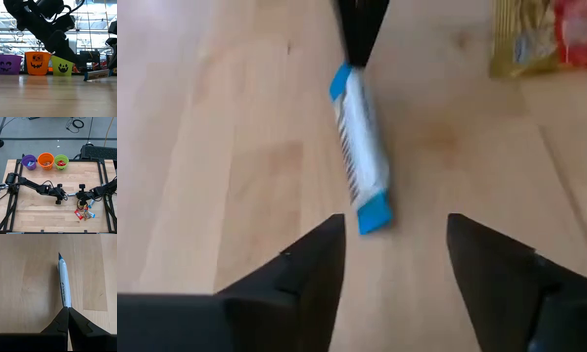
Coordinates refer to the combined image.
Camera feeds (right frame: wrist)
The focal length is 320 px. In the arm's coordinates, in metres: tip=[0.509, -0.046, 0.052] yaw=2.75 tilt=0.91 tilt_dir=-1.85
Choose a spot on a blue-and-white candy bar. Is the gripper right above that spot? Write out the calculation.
Blue-and-white candy bar: at (360, 147)
Where the gripper would land: (405, 274)
Gap right in the picture: about -0.018 m
Gap up in the picture: about 0.056 m
Picture right, in the arm's axes = (cos(yaw), sin(yaw)) = (cos(2.75), sin(2.75)) = (-0.924, 0.382)
Picture up, in the arm's axes = (-sin(yaw), cos(yaw)) = (-0.382, -0.924)
Move = gap right * picture right + gap up * picture up = -0.018 * (-0.924, 0.382) + 0.056 * (-0.382, -0.924) = (-0.005, -0.059) m
Target = tip + move = (0.509, -0.046) + (-0.005, -0.059) = (0.504, -0.105) m
Length of the move = sqrt((-0.005)^2 + (-0.059)^2) = 0.059 m
Lined up (within 0.02 m)? 0.059 >= 0.02, so no
